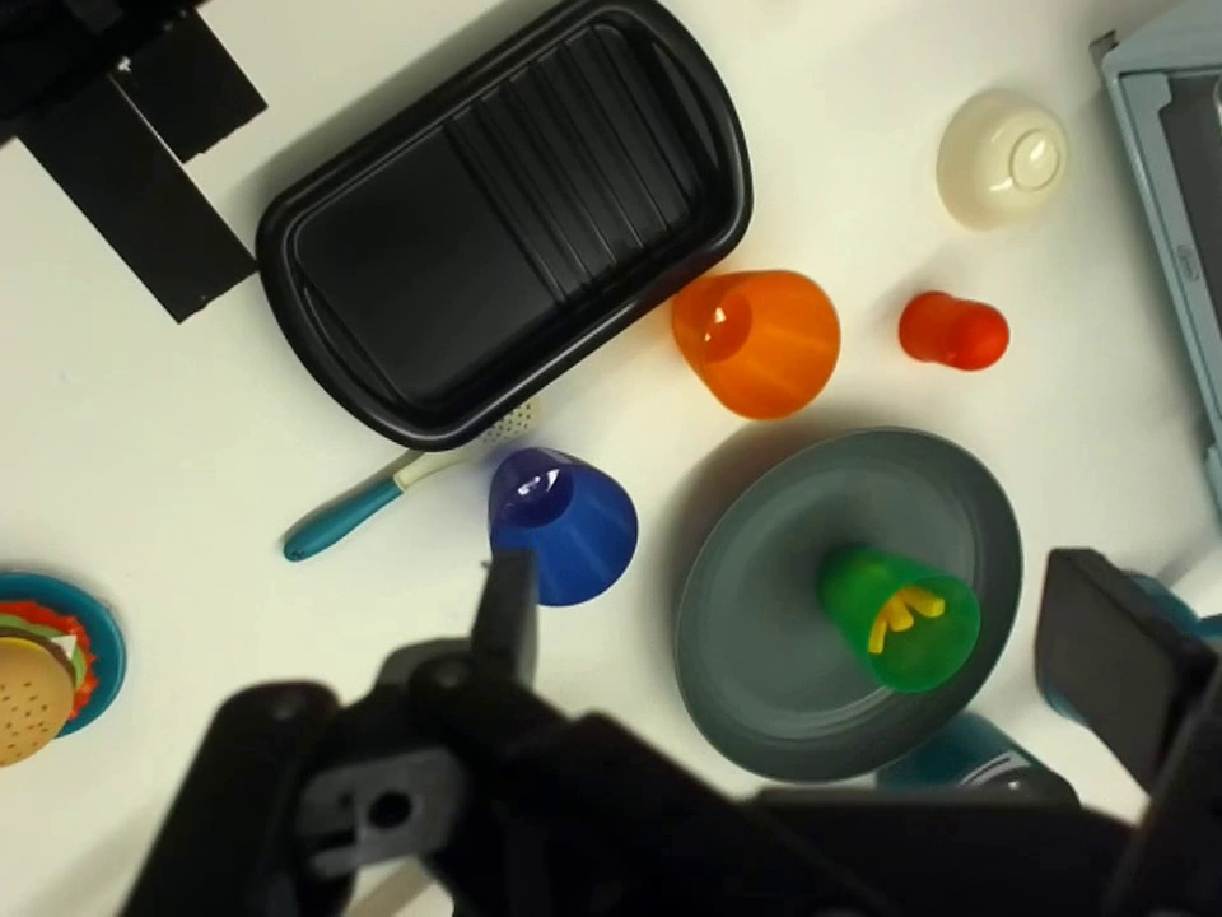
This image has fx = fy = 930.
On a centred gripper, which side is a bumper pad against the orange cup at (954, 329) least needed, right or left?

left

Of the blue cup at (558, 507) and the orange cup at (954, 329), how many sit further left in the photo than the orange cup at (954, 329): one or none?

one

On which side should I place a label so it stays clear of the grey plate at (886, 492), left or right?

left

